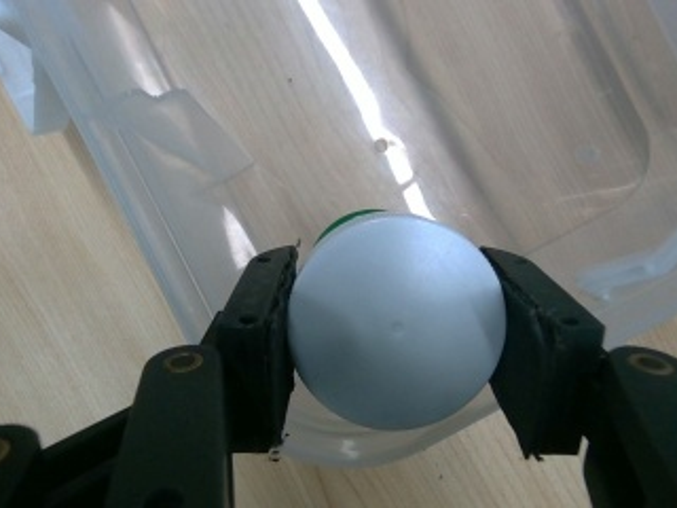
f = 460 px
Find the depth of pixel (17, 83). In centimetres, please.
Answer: about 14.6 cm
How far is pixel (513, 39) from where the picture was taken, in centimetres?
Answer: about 19.9 cm
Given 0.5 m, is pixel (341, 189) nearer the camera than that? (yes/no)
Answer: yes
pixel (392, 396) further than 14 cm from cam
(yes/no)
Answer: no
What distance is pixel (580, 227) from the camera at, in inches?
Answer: about 7.9 in
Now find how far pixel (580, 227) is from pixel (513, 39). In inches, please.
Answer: about 3.5 in
